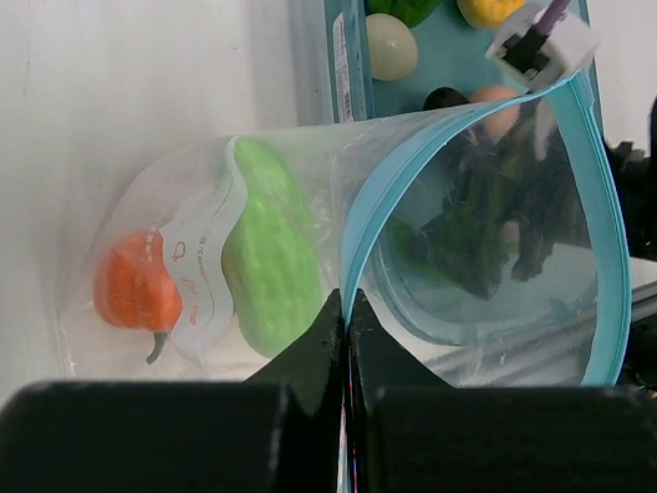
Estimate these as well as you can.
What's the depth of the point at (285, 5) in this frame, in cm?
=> The point at (285, 5) appears at a camera distance of 37.1 cm.
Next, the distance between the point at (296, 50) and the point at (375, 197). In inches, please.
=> The Euclidean distance from the point at (296, 50) to the point at (375, 197) measures 10.9 in.
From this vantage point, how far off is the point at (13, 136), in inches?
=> Along the camera's viewing axis, the point at (13, 136) is 11.3 in out.
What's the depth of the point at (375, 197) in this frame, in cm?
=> In camera coordinates, the point at (375, 197) has a depth of 13.5 cm.
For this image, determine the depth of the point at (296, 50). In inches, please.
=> The point at (296, 50) appears at a camera distance of 14.7 in.
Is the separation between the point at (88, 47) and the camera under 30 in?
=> Yes.
